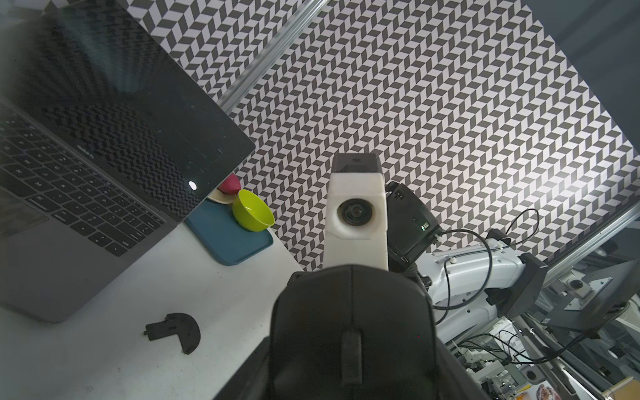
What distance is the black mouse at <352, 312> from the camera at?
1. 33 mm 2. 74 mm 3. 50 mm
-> 2
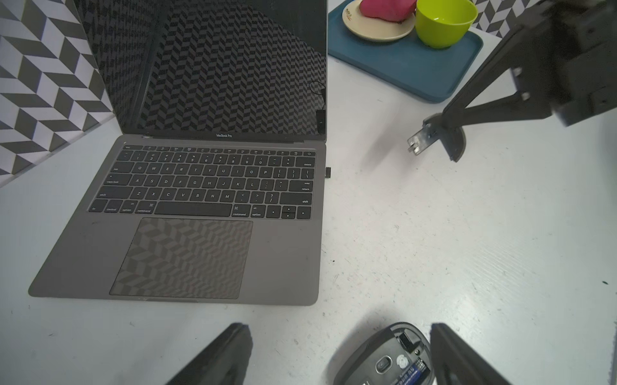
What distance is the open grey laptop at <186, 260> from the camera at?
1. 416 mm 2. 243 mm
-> 2
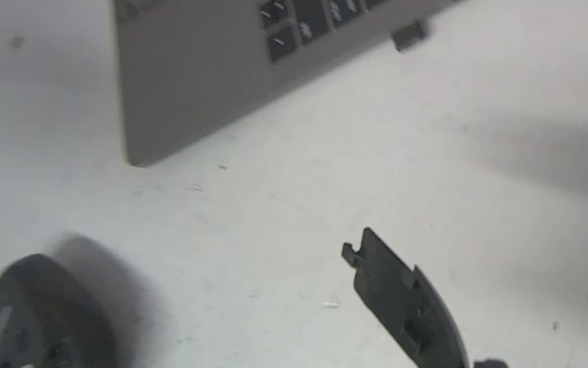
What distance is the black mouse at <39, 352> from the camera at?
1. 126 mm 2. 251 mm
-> 2
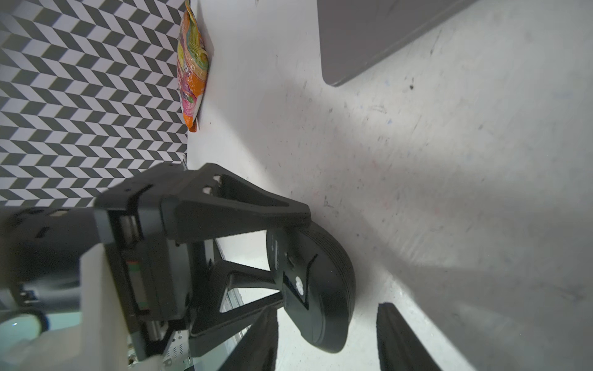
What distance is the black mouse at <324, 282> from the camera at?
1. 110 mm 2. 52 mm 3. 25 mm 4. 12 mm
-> 1
